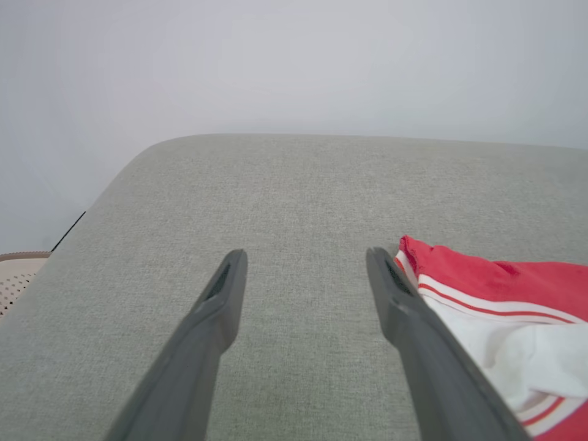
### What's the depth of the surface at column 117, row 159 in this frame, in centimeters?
58.1 cm

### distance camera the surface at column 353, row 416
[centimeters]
17.5 cm

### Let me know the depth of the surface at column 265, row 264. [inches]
9.8 in

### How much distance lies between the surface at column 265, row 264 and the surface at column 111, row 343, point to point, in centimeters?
12.0 cm

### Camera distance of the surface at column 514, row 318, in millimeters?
204 mm

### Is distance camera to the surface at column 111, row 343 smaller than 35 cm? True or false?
true

